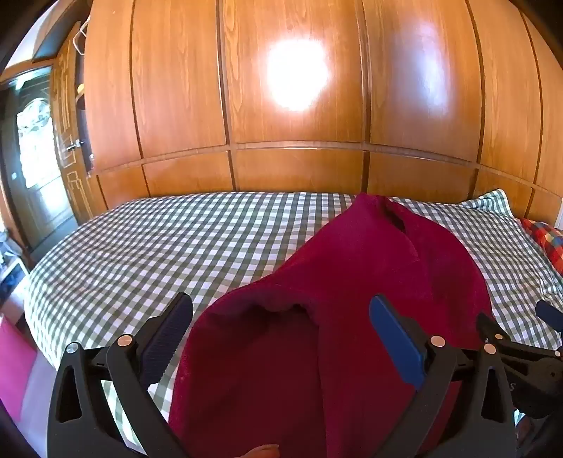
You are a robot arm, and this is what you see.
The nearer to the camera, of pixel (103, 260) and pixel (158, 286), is pixel (158, 286).
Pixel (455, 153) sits 448 mm from the camera.
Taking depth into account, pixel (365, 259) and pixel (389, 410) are 220 mm apart.
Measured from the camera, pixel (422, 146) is 472 mm away.
